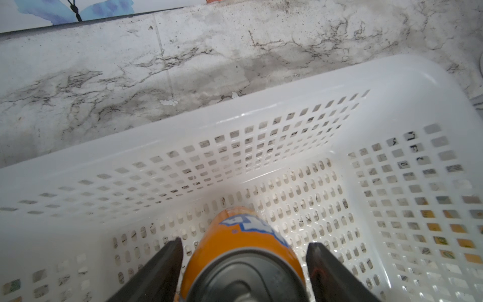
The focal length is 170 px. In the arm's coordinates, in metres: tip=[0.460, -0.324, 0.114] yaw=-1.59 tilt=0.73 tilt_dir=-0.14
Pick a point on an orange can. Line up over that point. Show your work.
Orange can: at (235, 243)
Going straight down, the gripper lands at: (244, 249)
Gap right in the picture: about -0.006 m
Gap up in the picture: about 0.008 m
Picture right, in the arm's axes = (cos(yaw), sin(yaw)) = (cos(-1.59), sin(-1.59)) = (-0.019, -1.000)
Picture up, in the arm's axes = (-sin(yaw), cos(yaw)) = (1.000, -0.019)
Move = gap right * picture right + gap up * picture up = -0.006 * (-0.019, -1.000) + 0.008 * (1.000, -0.019) = (0.008, 0.006) m
Target = tip + move = (0.460, -0.324) + (0.008, 0.006) = (0.468, -0.318) m
Distance to move = sqrt(0.008^2 + 0.006^2) = 0.010 m
Lined up before moving (within 0.02 m)? 0.010 < 0.02, so yes
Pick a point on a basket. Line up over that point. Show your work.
Basket: at (235, 112)
Going straight down, the gripper lands at: (244, 249)
Gap right in the picture: about -0.006 m
Gap up in the picture: about 0.074 m
Picture right, in the arm's axes = (cos(yaw), sin(yaw)) = (cos(-1.59), sin(-1.59)) = (-0.019, -1.000)
Picture up, in the arm's axes = (-sin(yaw), cos(yaw)) = (1.000, -0.019)
Move = gap right * picture right + gap up * picture up = -0.006 * (-0.019, -1.000) + 0.074 * (1.000, -0.019) = (0.074, 0.005) m
Target = tip + move = (0.460, -0.324) + (0.074, 0.005) = (0.534, -0.319) m
Distance to move = sqrt(0.074^2 + 0.005^2) = 0.074 m
Lined up before moving (within 0.02 m)? 0.074 >= 0.02, so no
